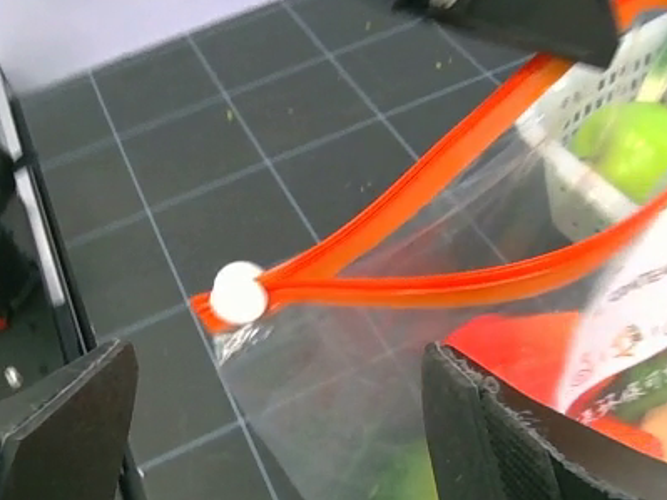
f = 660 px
If your gaze crosses the photo side to side and lands on the zipper at (305,278) later than the green apple at (631,142), which edge is it heading toward, right or left?
=> left
If a robot cleared objects in order of distance from the camera, nearest first, would the green apple at (631,142) be cleared before the zipper at (305,278)?
=> no
As the wrist camera sees it, which direction, right or left, takes the gripper away from contact with the green apple at (631,142)?
=> left
Relative to the zipper at (305,278), does the green apple at (631,142) belong to the background or the foreground of the shot?
=> the background
